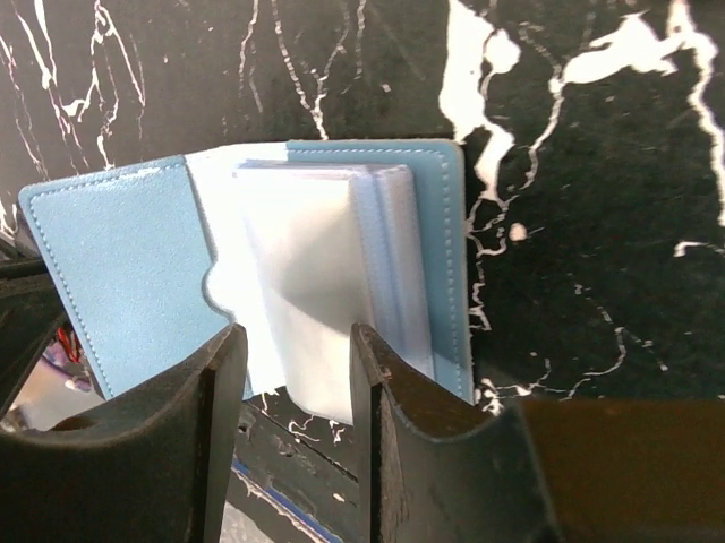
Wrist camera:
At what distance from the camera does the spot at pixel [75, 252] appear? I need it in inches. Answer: 6.3
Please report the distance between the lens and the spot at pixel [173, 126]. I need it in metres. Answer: 0.186
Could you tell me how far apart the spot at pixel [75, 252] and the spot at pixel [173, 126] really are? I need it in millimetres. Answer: 62
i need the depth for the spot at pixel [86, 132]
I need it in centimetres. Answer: 22.4
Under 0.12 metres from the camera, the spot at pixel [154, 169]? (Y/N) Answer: N
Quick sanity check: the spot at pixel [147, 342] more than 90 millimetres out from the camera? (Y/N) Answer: Y
